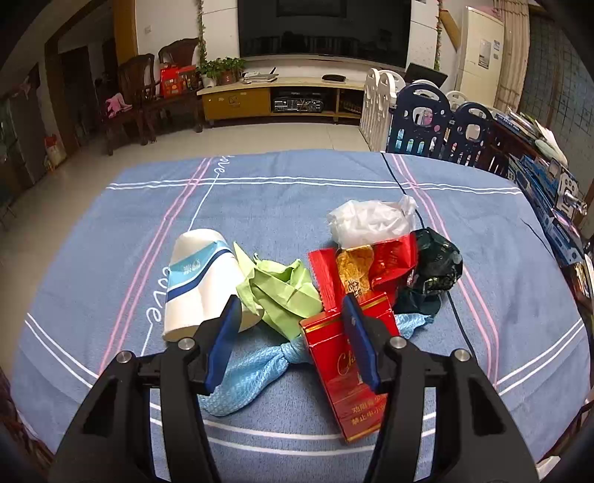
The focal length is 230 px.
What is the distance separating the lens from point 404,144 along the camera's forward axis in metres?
1.131

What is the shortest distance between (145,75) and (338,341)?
296.4 cm

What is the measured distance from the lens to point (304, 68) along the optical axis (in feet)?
5.869

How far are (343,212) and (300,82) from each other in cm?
192.6

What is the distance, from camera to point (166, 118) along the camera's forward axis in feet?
6.471

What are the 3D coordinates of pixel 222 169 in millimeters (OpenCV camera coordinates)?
(-118, -119, 355)

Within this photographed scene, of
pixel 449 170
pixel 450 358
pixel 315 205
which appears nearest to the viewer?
pixel 450 358

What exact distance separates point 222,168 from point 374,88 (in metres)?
1.448

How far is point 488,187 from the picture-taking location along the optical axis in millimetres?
314

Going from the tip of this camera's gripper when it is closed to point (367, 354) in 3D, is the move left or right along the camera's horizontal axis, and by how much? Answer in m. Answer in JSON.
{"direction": "right", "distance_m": 0.026}

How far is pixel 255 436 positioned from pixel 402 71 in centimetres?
268.8

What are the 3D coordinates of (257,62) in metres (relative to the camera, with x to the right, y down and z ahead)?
(-0.365, -1.772, 1.739)

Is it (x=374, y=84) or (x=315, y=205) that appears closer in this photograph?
(x=315, y=205)

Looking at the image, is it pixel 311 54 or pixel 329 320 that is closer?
pixel 329 320

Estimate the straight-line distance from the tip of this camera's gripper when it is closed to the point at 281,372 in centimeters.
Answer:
5.7

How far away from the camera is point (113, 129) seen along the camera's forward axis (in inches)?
68.68

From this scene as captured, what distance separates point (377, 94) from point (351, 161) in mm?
1242

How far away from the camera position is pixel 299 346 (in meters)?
0.144

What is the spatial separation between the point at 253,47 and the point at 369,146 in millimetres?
1513

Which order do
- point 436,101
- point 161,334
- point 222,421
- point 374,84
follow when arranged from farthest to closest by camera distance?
point 374,84, point 436,101, point 161,334, point 222,421

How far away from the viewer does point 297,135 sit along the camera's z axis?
5.383 ft

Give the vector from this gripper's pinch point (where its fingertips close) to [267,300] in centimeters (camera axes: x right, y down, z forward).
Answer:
(-1.9, 0.4, 2.3)

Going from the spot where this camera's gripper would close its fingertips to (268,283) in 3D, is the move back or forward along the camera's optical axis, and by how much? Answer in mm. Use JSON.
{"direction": "forward", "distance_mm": 23}

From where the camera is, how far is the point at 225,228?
0.257 m

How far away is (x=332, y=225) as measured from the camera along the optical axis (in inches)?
8.23

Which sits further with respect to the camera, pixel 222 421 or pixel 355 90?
pixel 355 90

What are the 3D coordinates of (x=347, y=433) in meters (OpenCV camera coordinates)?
(0.033, 0.117, 0.101)
